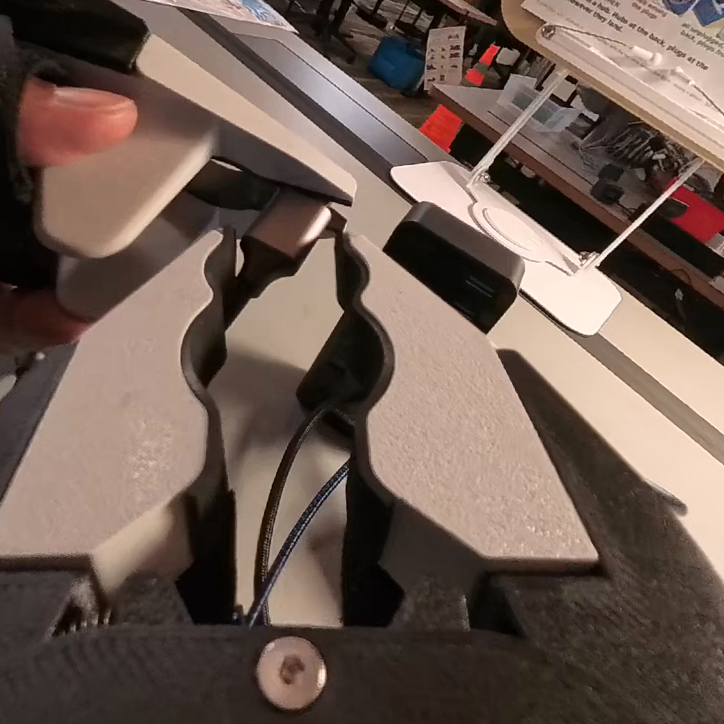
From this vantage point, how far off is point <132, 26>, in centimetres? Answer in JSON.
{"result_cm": 11.9}
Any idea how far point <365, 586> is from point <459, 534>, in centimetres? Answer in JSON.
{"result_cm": 16.1}
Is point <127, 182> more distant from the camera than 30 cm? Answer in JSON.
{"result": false}
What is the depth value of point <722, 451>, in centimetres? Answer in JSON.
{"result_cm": 46.4}
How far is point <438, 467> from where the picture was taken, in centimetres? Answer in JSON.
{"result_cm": 8.0}
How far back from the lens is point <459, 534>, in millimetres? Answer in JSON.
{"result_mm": 72}
